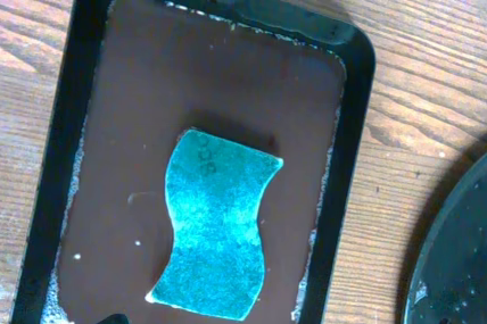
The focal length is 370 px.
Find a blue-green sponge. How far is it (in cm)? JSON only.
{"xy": [217, 221], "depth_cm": 25.8}
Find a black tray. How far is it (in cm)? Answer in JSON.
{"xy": [291, 227], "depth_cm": 28.0}
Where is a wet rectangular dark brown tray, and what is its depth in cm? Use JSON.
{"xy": [92, 136], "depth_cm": 24.7}
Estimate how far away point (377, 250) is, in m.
0.302
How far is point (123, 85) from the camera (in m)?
0.250
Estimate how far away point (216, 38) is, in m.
0.262
